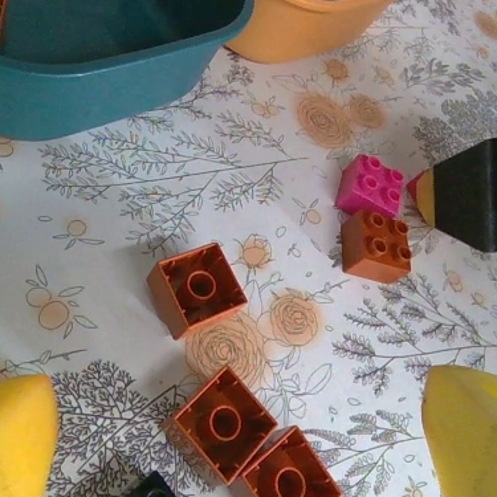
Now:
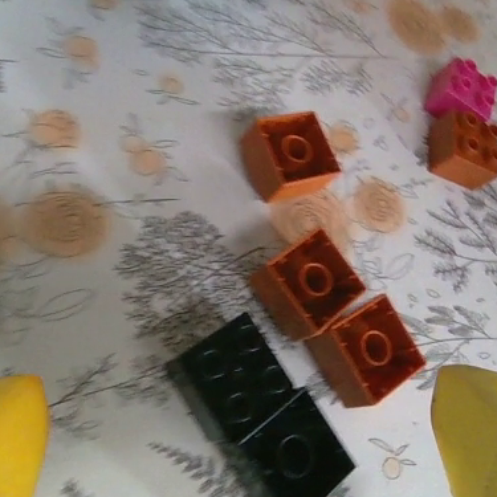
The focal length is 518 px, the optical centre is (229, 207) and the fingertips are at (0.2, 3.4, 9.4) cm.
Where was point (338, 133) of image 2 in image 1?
[250, 248]
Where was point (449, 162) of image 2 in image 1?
[360, 264]
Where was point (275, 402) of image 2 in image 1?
out of view
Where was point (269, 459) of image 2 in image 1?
out of view
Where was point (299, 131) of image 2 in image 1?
[203, 266]
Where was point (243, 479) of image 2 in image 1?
out of view
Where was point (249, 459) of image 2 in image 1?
out of view
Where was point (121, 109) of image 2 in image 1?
[24, 261]
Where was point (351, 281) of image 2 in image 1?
[262, 418]
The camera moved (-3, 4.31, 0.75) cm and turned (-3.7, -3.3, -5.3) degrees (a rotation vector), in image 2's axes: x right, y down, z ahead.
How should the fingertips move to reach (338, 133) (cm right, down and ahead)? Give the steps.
In image 1: (250, 248)
Lens distortion: small
Without the rotation = (250, 248) rotated by (3.7, 3.3, 5.3) degrees = (278, 218)
Disparity in y = 218 - 133 = 85 px
Pixels from centre = 218 - 207 = 11 px
Depth = (focal length · move down - pixels from centre · move ahead) / disparity = (518 · 4.31 - 11 · 0.75) / 85 = (2232.58 - 8.25) / 85 = 2224.33 / 85 = 26.2 cm
Right of the camera = (x - centre x) · depth / focal length = (338 - 229) · 26.2 / 518 = 5.5 cm
Down from the camera = (y - centre y) · depth / focal length = (133 - 207) · 26.2 / 518 = -3.7 cm
Offset = (right, down, depth) - fingertips = (5.5, -3.7, 26.2) - (0.2, 3.4, 9.4) = (5.3, -7.1, 16.8) cm
Between the fingers? no
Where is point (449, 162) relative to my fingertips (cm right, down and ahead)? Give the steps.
In image 1: (360, 264)
Lens distortion: small
Without the rotation = (360, 264) rotated by (3.7, 3.3, 5.3) degrees = (387, 244)
Disparity in y = 244 - 162 = 82 px
Pixels from centre = 244 - 207 = 37 px
Depth = (focal length · move down - pixels from centre · move ahead) / disparity = (518 · 4.31 - 37 · 0.75) / 82 = (2232.58 - 27.75) / 82 = 2204.83 / 82 = 26.9 cm
Right of the camera = (x - centre x) · depth / focal length = (449 - 229) · 26.9 / 518 = 11.4 cm
Down from the camera = (y - centre y) · depth / focal length = (162 - 207) · 26.9 / 518 = -2.3 cm
Offset = (right, down, depth) - fingertips = (11.4, -2.3, 26.9) - (0.2, 3.4, 9.4) = (11.2, -5.7, 17.5) cm
Between the fingers? no
